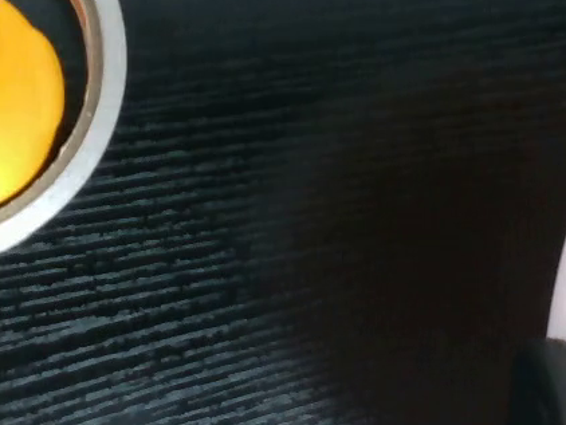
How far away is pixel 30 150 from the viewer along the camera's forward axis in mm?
178

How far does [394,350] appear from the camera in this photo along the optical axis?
0.705ft

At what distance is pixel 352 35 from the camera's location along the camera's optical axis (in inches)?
8.59

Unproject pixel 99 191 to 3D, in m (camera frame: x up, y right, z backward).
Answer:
(0.005, -0.044, -0.195)

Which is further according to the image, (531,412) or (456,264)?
(456,264)

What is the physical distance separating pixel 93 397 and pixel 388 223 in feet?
0.286

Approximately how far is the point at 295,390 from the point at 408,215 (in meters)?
0.055

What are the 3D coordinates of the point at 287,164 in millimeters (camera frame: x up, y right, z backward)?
(13, 1, -210)

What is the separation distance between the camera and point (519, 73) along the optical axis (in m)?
0.231

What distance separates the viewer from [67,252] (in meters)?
0.192

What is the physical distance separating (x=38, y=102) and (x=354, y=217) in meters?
0.085

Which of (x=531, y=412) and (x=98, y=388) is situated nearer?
(x=531, y=412)

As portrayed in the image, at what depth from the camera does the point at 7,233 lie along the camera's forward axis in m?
0.175

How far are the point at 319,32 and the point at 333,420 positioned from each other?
4.00 inches

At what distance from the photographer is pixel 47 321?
0.190m

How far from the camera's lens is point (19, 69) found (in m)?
0.176

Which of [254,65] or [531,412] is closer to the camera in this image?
[531,412]

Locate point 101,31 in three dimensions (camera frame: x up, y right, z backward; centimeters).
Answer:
(4.1, -4.1, -18.2)

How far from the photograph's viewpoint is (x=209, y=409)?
0.657ft

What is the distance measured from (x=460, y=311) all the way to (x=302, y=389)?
49 millimetres

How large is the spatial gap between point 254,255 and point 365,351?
3.9cm
